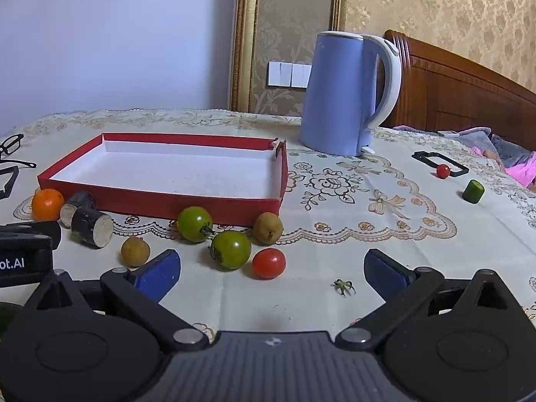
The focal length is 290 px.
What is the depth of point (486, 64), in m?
1.210
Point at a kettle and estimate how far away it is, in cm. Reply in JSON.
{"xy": [346, 93], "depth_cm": 47.7}
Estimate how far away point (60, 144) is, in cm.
47.0
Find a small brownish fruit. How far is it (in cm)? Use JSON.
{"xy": [135, 252], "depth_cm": 21.5}
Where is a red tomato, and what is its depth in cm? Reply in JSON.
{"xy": [269, 263], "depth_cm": 22.3}
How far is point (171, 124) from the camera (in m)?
0.609
